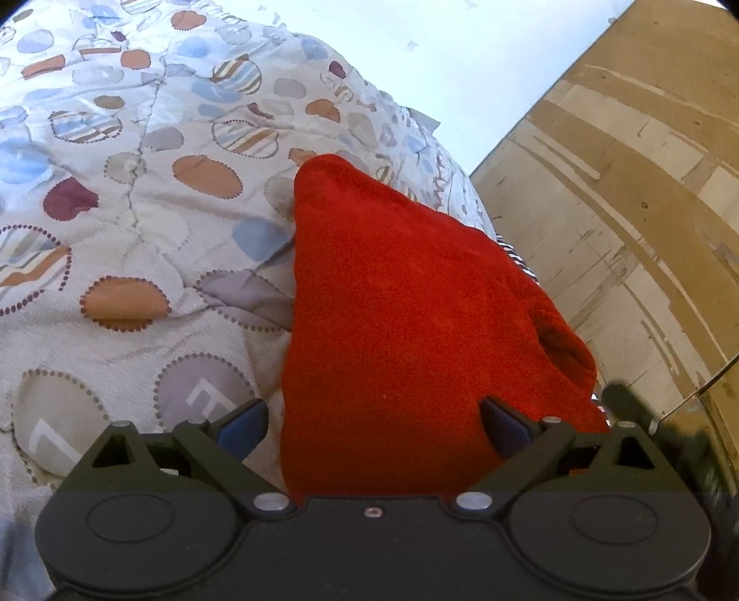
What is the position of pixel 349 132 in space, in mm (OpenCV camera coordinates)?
(-38, -287, 477)

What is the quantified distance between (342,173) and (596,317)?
844 mm

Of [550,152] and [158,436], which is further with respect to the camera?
[550,152]

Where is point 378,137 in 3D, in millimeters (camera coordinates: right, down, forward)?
(6, -313, 540)

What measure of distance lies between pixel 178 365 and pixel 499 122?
5.392ft

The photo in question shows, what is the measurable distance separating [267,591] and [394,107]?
0.785 m

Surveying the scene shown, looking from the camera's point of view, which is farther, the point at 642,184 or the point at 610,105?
the point at 610,105

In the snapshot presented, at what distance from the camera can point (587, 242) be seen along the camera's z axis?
889mm

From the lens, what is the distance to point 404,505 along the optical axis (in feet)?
0.197

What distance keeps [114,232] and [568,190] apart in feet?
4.081

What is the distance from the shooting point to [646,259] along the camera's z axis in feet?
2.309

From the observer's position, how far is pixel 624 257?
0.768 meters

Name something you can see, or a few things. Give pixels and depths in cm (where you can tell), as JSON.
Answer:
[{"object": "worn wooden panel", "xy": [623, 207], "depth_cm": 79.7}, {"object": "quilted comforter", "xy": [137, 207], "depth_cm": 18.5}, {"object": "red garment", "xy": [406, 324]}]

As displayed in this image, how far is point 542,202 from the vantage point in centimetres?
109.8

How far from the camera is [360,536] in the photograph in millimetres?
51

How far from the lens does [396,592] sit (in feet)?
0.125

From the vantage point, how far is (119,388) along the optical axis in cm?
12.8

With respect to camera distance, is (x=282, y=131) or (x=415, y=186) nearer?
(x=282, y=131)
